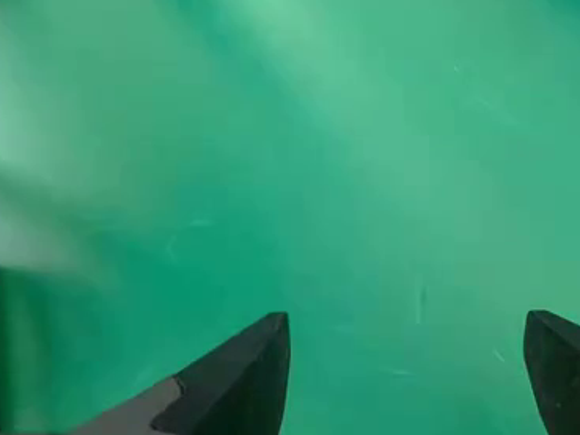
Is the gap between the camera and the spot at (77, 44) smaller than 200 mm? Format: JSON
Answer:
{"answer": false}
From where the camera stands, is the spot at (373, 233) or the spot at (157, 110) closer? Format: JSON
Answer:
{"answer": "spot at (373, 233)"}
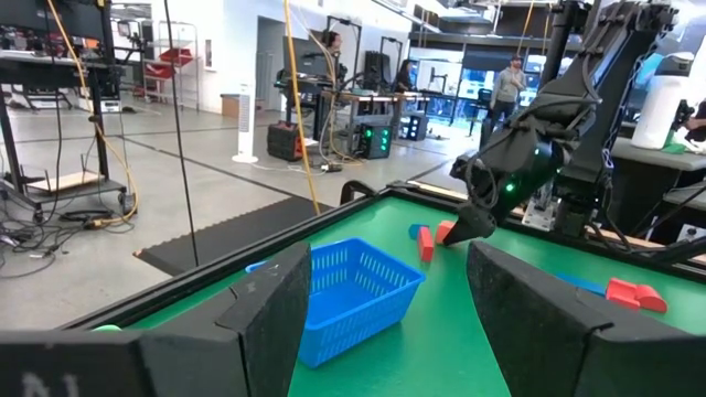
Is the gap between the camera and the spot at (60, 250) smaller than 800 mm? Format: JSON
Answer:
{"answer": false}
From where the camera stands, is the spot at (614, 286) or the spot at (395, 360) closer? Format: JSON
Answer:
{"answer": "spot at (395, 360)"}
